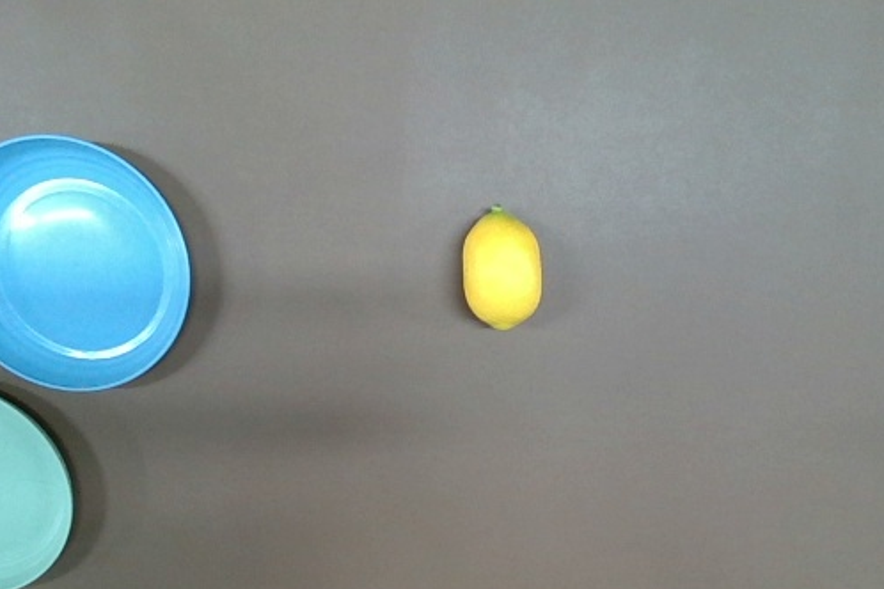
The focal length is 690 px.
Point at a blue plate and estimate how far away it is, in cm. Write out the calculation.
Position in the image: (63, 261)
Endpoints: (63, 137), (63, 389)
Size in the image = 389 - 137 = 252 px
True size ≈ 19.7 cm
Distance from the camera = focal length · true size / size in the image = 690 · 19.7 / 252 = 53.9 cm
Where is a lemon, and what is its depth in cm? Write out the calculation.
Position in the image: (499, 249)
Endpoints: (502, 208), (502, 329)
Size in the image = 329 - 208 = 121 px
True size ≈ 9.0 cm
Distance from the camera = focal length · true size / size in the image = 690 · 9.0 / 121 = 51.3 cm
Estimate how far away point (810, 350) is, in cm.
56.7
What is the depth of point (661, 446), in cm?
59.0
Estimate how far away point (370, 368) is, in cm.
57.6
